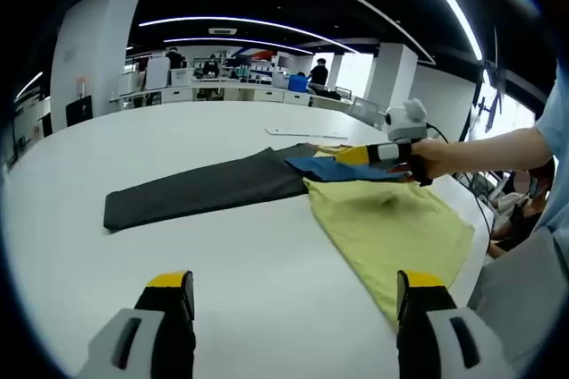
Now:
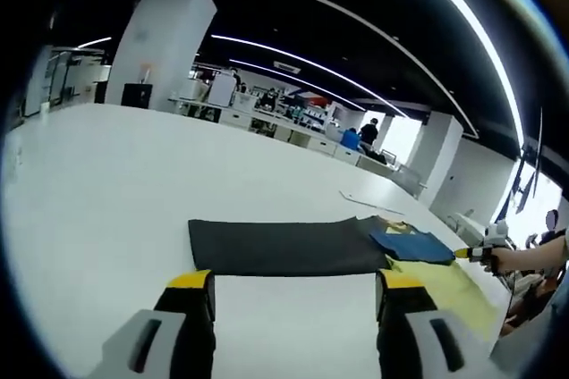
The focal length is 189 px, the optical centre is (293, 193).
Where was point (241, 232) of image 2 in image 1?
[146, 190]
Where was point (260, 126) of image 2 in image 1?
[208, 95]
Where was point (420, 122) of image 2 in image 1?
[371, 55]
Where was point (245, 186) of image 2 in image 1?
[161, 151]
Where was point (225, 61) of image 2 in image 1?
[161, 43]
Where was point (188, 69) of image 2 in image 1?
[121, 66]
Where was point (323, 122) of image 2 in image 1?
[271, 74]
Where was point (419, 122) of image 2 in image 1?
[370, 56]
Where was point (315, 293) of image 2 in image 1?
[201, 227]
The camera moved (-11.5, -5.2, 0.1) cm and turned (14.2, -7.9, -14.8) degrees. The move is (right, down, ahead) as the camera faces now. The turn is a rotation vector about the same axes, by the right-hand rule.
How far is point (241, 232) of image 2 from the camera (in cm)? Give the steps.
Match in image 1: (146, 190)
Lens distortion: too large to triangulate
Depth ≈ 24.6 cm
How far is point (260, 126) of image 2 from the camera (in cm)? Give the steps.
Match in image 1: (208, 95)
Lens distortion: too large to triangulate
Depth ≈ 467.5 cm
